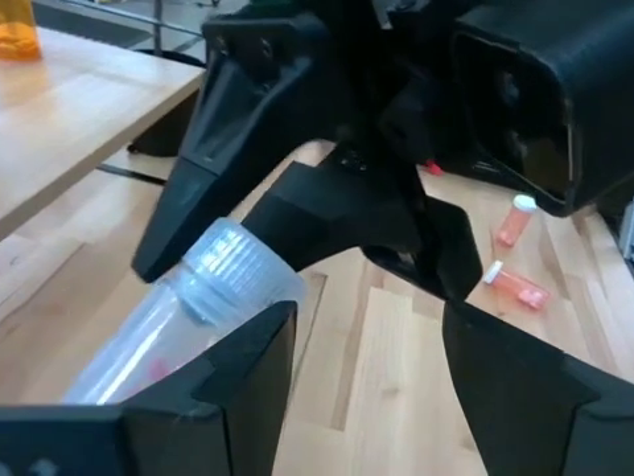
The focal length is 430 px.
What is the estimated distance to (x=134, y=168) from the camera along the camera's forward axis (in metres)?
0.505

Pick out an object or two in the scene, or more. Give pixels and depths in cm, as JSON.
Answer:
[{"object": "white ridged cap", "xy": [214, 283], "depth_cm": 11.1}]

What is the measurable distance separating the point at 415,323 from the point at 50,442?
0.385 meters

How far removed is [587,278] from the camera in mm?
494

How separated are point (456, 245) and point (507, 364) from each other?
0.084m

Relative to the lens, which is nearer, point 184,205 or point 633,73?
point 633,73

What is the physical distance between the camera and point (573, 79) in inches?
3.48

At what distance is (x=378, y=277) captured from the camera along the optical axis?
43.7 cm

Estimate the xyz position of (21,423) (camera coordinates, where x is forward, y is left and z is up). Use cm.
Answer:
(3.6, 2.5, -1.5)

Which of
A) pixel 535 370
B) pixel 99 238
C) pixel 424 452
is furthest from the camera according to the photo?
pixel 99 238

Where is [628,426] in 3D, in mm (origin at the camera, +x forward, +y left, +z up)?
(47, -35, -21)

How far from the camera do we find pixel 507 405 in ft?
0.237

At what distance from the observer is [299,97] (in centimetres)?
11.9

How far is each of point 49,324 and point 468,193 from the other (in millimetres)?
509

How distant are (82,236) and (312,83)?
0.372m

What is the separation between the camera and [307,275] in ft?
1.388

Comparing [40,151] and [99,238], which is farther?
[99,238]

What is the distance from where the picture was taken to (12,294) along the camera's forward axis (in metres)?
0.352
